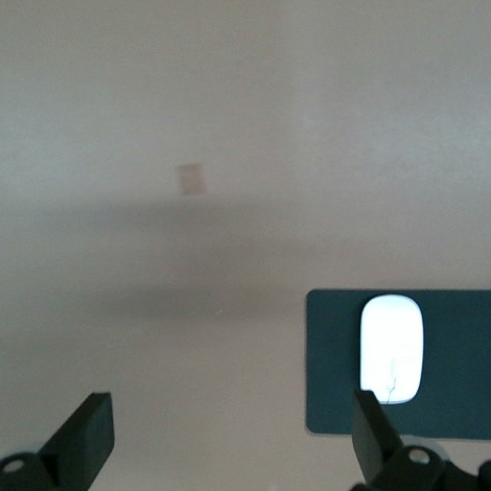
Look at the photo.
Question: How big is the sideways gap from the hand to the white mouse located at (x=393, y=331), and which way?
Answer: Right: 141 mm.

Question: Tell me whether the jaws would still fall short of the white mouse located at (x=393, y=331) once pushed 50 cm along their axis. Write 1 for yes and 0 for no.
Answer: 0

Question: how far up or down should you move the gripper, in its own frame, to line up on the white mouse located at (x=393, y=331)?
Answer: Down: 44 mm.

